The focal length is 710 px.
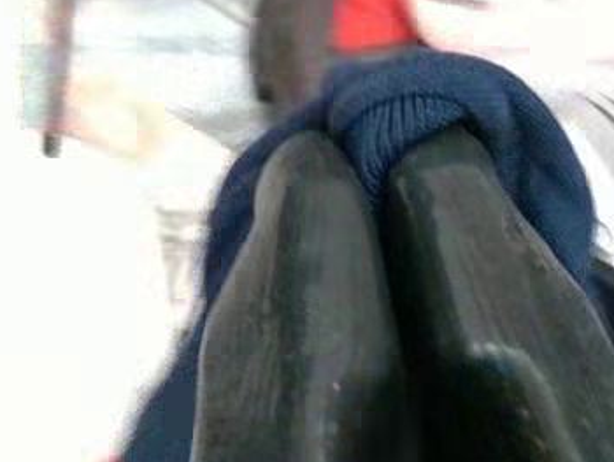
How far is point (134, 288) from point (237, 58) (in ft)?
1.65

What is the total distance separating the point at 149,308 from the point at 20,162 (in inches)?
10.96

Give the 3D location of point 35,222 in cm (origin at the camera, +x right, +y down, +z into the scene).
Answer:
(-37.1, -1.2, 97.9)

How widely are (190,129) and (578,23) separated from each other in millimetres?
650

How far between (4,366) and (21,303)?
0.279 feet

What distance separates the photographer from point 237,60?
1.29 meters

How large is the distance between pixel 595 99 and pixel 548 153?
67.7cm

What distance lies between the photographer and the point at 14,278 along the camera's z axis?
0.93 meters

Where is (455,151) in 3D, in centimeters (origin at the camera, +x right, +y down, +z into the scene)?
(1.6, -0.8, 7.6)

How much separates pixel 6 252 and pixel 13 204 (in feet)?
0.24

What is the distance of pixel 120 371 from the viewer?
36.85 inches

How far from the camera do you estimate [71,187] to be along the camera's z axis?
1026mm

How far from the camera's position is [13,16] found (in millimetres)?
1121

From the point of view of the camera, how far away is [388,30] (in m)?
0.82

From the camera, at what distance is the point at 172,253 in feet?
3.43

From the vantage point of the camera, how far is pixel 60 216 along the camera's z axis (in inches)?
39.23

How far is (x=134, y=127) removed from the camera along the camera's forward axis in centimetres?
112.0

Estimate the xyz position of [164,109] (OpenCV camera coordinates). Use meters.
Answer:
(-0.233, -0.198, 1.163)
